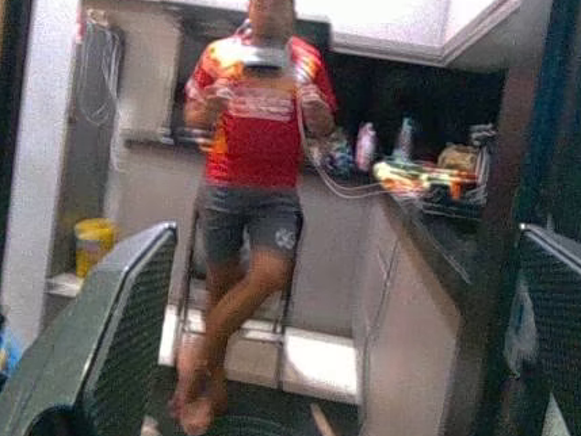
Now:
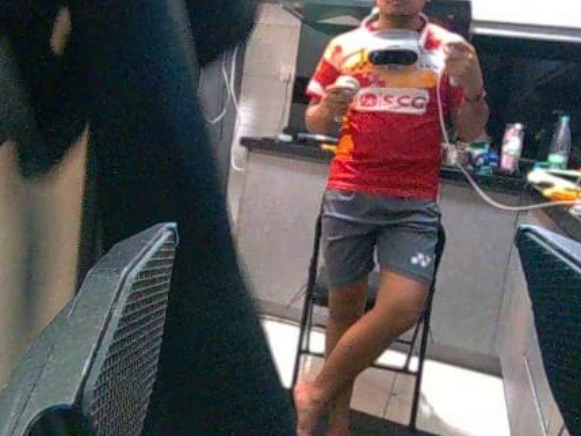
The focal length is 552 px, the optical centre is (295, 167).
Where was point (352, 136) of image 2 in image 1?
[227, 138]
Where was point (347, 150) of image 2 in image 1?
[222, 151]
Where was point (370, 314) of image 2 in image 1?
[241, 289]
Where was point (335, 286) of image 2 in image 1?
[211, 267]
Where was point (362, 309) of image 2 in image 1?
[234, 287]
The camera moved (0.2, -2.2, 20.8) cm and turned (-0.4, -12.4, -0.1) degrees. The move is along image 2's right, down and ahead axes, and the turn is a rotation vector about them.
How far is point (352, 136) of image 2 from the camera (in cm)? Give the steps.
In image 1: (227, 138)
Lens distortion: small
With the camera's turn undone = (227, 138) rotated by (0.4, 12.4, 0.1) degrees = (347, 134)
Parallax in x = 347 - 352 = -5 px, too small to triangulate
Depth ~ 135.7 cm
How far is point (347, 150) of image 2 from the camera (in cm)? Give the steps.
In image 1: (222, 151)
Lens distortion: small
With the camera's turn undone = (222, 151) rotated by (0.4, 12.4, 0.1) degrees = (342, 147)
Parallax in x = 342 - 347 = -5 px, too small to triangulate
Depth ~ 136.2 cm
